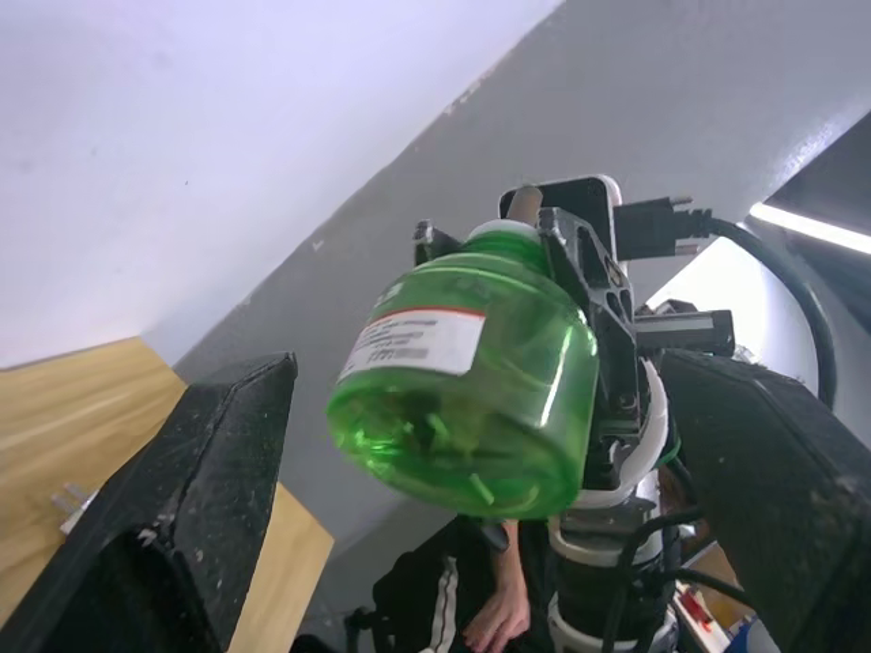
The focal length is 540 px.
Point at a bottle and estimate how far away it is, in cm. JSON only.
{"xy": [460, 402], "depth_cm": 9.7}
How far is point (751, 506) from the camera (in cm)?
7.5
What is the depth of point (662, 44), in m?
0.721
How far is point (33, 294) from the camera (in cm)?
33.6
